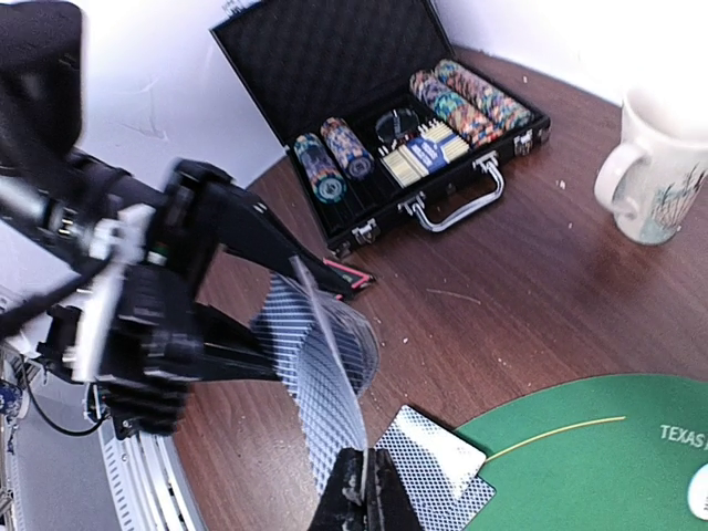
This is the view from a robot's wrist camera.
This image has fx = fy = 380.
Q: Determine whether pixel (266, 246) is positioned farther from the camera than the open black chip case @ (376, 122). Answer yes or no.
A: No.
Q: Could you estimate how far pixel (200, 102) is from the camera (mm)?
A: 507 millimeters.
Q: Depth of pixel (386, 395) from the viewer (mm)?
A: 319 millimeters.
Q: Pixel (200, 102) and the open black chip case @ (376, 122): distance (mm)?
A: 272 millimeters.
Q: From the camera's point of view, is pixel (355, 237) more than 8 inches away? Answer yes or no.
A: Yes.
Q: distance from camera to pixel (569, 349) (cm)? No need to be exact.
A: 28 centimeters.
